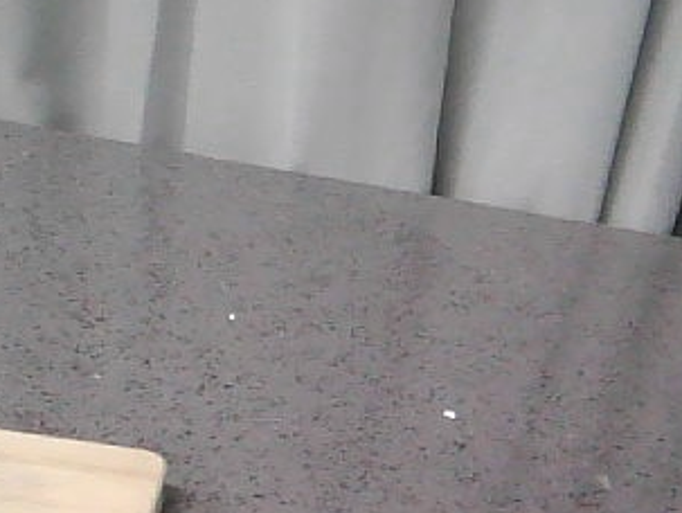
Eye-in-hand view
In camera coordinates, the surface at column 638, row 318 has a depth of 589 millimetres.
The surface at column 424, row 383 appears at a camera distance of 501 millimetres.
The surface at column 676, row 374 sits 542 millimetres from the camera.
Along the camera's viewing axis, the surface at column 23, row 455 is 386 millimetres out.
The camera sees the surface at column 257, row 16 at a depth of 680 millimetres.
